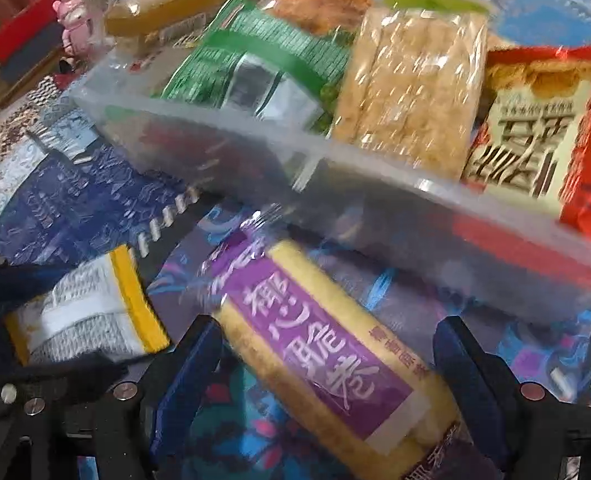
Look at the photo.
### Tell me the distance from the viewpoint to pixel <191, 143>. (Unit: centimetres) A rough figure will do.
13 cm

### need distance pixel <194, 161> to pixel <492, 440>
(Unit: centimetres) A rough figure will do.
15 cm

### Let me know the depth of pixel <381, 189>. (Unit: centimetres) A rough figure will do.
9 cm

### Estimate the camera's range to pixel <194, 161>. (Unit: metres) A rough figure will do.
0.15 m

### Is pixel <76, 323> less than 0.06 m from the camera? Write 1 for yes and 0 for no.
0

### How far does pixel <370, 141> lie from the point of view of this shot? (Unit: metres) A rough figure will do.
0.09 m

